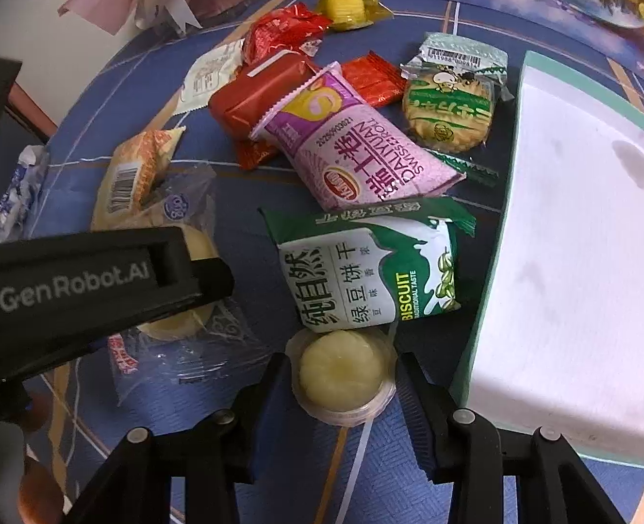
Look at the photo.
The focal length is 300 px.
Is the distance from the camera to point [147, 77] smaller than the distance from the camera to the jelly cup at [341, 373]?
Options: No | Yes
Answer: No
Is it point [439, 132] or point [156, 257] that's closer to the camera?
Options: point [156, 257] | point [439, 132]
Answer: point [156, 257]
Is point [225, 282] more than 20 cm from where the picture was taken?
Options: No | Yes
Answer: No
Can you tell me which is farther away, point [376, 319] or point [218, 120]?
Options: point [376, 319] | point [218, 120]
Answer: point [218, 120]
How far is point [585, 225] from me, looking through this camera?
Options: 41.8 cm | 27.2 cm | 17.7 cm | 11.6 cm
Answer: 11.6 cm
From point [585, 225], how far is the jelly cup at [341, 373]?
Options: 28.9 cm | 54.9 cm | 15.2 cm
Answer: 15.2 cm
